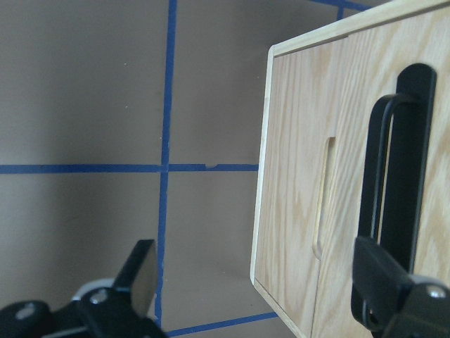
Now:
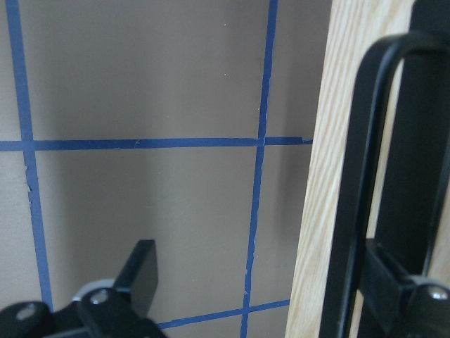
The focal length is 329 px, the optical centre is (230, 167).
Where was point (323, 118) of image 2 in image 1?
moved
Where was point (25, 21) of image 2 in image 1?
out of view
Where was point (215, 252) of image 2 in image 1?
hidden
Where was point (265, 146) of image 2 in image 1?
[169, 172]
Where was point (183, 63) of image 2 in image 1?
[86, 95]
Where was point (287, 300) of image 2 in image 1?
[201, 326]
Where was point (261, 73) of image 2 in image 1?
[161, 106]
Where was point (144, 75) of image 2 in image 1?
[47, 105]
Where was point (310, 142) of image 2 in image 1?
[214, 170]
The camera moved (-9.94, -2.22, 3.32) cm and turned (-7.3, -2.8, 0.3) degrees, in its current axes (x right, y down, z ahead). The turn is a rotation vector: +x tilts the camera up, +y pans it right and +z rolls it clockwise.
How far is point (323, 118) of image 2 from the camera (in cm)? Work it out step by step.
In image 1: it moved, so can't triangulate
Depth by eye: about 20.0 cm
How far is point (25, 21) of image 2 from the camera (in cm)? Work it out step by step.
In image 1: out of view, so can't triangulate
Depth by eye: about 28.3 cm
